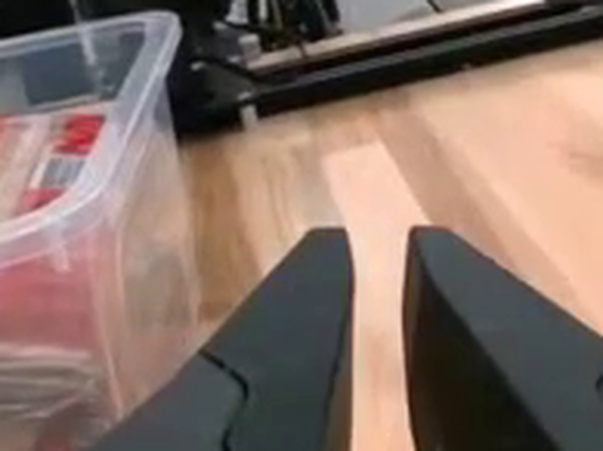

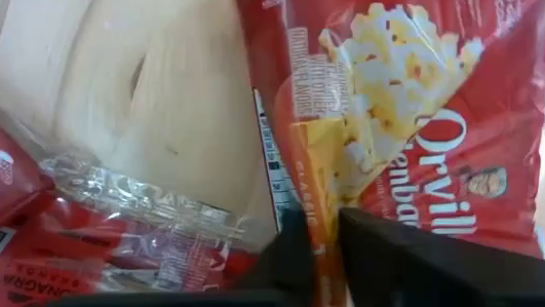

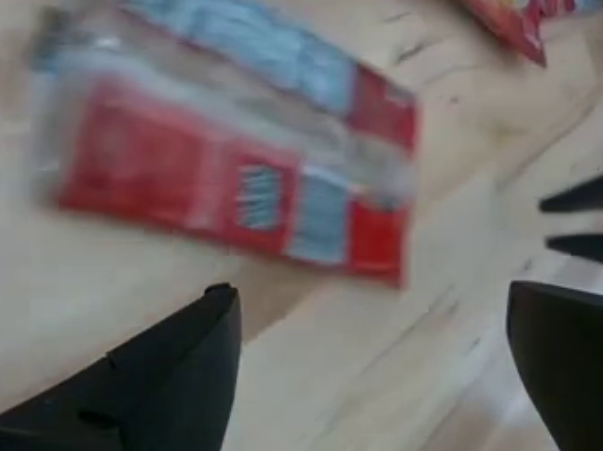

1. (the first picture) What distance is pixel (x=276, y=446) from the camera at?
6.3 cm.
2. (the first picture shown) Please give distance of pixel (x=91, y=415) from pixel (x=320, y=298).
26.1 cm.
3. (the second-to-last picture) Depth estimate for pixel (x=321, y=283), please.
8.7 cm.
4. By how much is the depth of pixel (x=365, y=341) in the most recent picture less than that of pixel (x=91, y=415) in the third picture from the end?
5.6 cm.
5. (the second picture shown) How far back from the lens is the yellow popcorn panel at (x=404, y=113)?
10.5 cm.
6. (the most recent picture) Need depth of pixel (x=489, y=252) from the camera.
36.6 cm.
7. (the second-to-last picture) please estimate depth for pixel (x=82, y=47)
9.4 cm.
